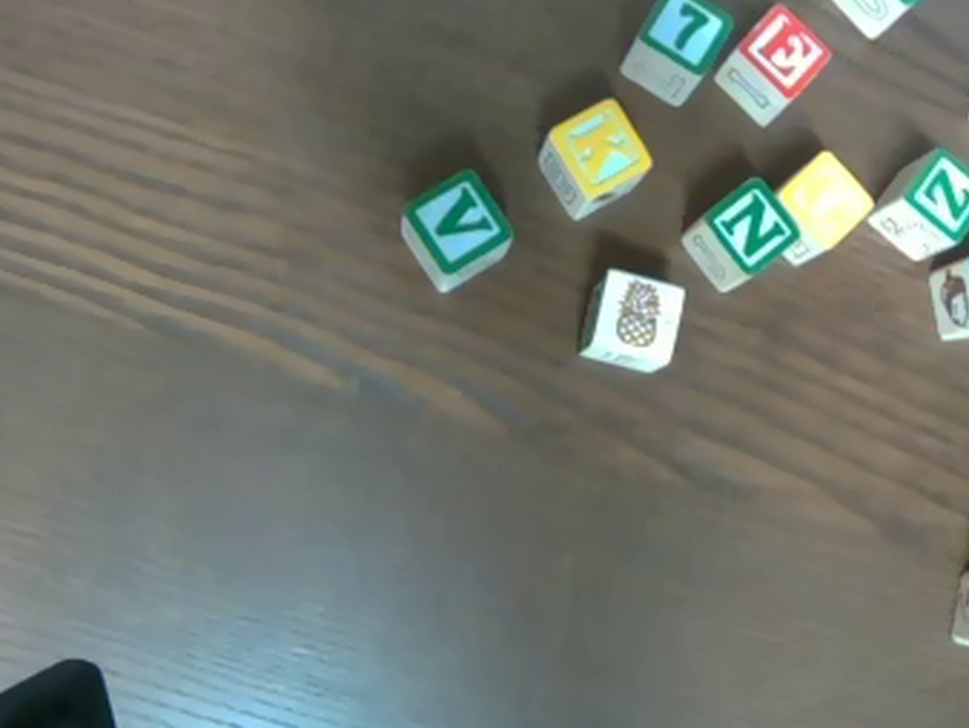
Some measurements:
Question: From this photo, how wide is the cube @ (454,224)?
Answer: Approx. 3.4 centimetres

